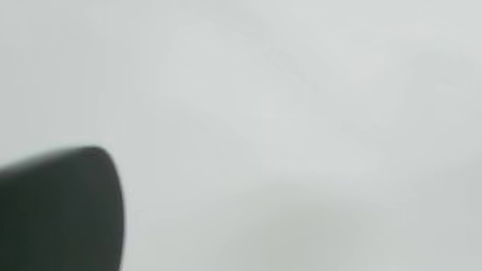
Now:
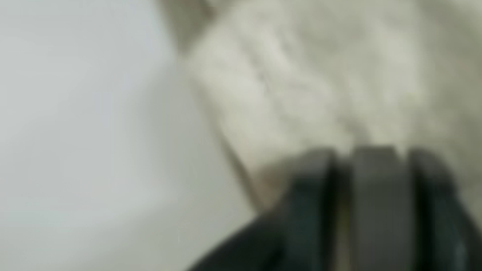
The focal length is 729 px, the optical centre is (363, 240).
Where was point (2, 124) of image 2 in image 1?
out of view
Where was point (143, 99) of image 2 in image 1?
out of view
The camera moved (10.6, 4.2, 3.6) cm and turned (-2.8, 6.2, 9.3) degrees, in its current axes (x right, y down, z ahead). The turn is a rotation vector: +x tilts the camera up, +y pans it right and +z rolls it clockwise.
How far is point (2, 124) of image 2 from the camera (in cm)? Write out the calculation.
Same point in image 1: out of view, so can't triangulate
Depth by eye ≈ 15.3 cm
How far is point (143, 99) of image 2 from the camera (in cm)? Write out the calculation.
Same point in image 1: out of view, so can't triangulate
Depth by eye ≈ 13.9 cm
